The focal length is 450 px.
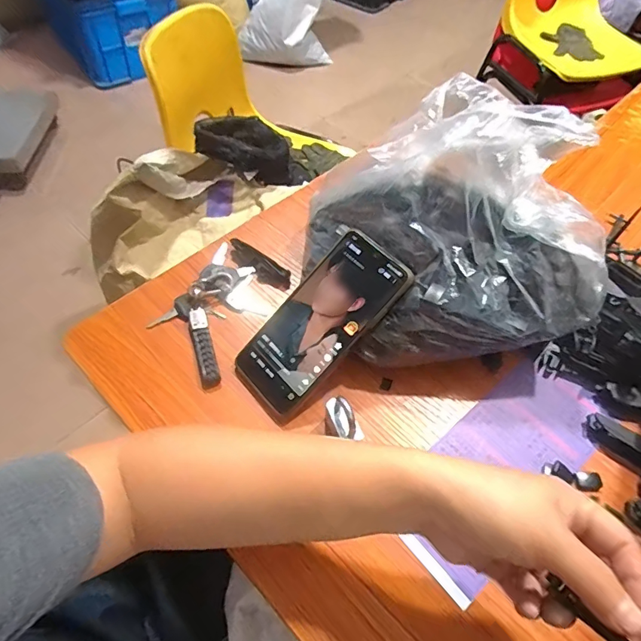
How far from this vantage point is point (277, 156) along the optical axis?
957 mm

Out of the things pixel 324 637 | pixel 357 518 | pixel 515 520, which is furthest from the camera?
pixel 324 637

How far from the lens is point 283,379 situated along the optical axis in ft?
1.297

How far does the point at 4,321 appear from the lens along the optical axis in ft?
3.723

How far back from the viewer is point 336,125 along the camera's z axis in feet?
5.821

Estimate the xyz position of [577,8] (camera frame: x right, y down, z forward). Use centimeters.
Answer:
(77.9, -94.3, 136.1)

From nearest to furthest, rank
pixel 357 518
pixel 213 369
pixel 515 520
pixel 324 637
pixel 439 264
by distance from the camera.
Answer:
pixel 515 520
pixel 357 518
pixel 324 637
pixel 439 264
pixel 213 369

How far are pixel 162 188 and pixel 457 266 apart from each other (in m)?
0.632

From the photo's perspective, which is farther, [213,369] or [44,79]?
[44,79]

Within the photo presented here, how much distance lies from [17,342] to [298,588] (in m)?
1.137

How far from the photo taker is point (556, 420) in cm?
40.5

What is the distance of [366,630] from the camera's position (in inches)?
12.35

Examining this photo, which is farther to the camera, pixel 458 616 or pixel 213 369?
pixel 213 369

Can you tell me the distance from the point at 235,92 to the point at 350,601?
1101 mm

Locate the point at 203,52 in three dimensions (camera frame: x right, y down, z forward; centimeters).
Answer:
(-24.8, -56.4, 94.8)

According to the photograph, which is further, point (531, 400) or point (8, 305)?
point (8, 305)

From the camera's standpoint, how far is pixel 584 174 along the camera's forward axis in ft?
2.014

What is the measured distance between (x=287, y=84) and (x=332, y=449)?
1.794 m

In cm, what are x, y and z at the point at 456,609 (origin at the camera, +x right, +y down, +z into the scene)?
(9.7, 20.6, 32.0)

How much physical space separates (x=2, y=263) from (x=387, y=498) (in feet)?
4.080

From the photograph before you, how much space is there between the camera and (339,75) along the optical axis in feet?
6.577

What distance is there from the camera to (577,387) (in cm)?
42.2

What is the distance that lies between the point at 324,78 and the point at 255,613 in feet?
6.611
